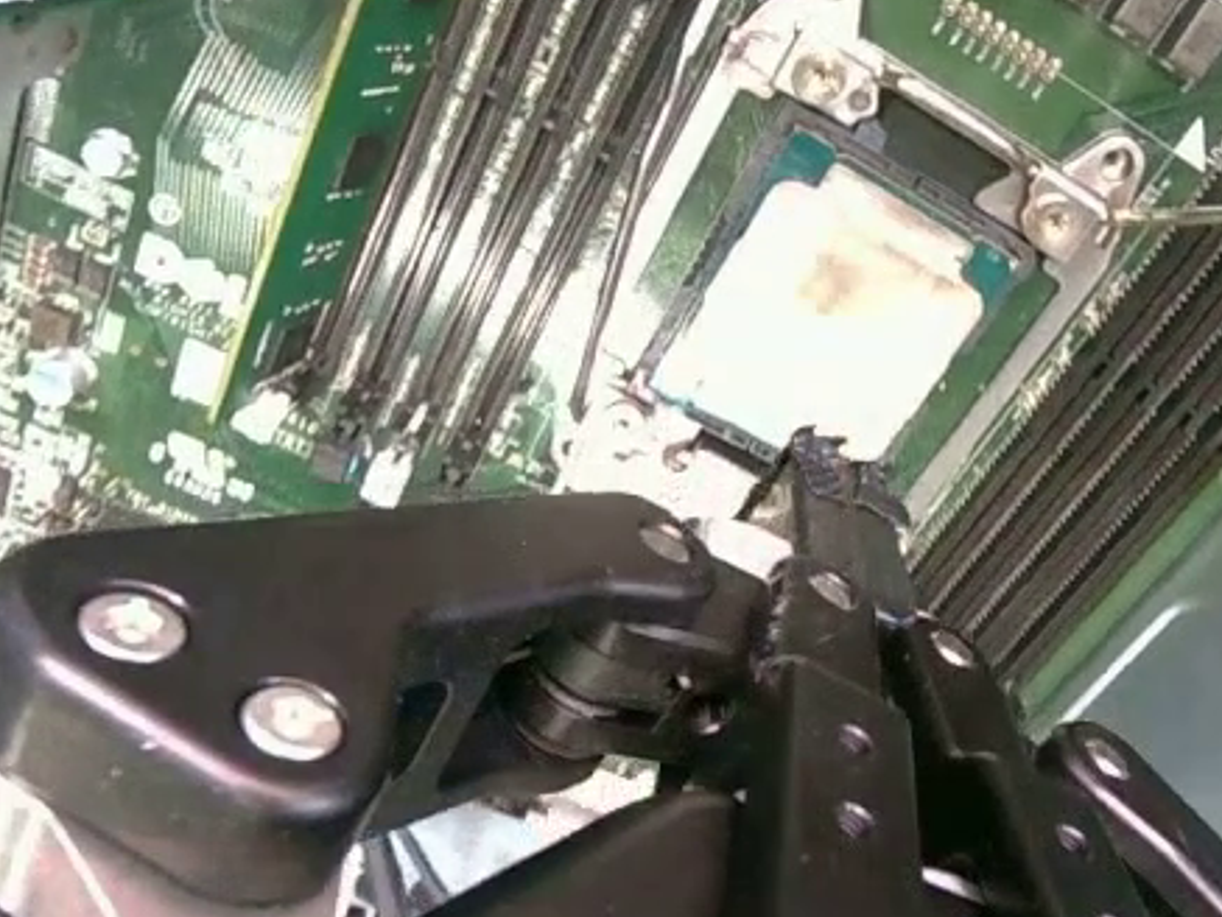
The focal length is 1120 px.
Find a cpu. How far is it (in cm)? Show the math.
Position in the image: (820, 306)
Opposite edges: (754, 437), (907, 206)
Size in pixels = √((907 - 754)² + (437 - 206)²) = 277 px
Real size ≈ 4.8 cm
Distance = focal length · real size / size in pixels = 1120 · 4.8 / 277 = 19.4 cm
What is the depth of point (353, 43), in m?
0.147
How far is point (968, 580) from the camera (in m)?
0.229
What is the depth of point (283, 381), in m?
0.191
